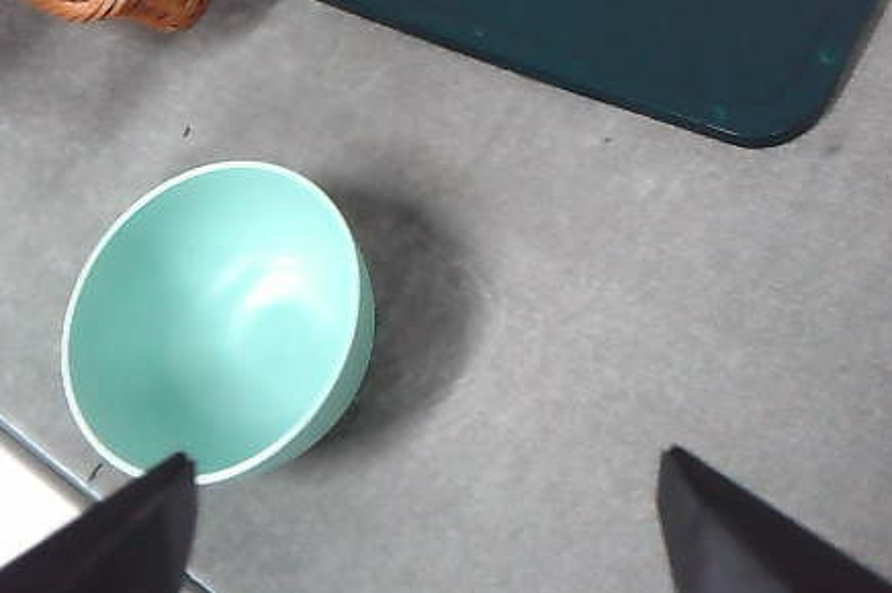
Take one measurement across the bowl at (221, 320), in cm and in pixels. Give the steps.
Real span ≈ 11.8 cm
Opposite edges: (64, 323), (373, 323)
Apparent span = 373 - 64 = 309 px
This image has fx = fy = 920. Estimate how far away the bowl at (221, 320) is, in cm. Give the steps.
Distance from the camera = focal length · real span / apparent span = 920 · 11.8 / 309 = 35.1 cm
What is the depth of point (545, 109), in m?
0.37
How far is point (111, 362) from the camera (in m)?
0.35
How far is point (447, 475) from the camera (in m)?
0.33
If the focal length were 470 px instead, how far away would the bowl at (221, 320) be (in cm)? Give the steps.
Distance from the camera = focal length · real span / apparent span = 470 · 11.8 / 309 = 17.9 cm
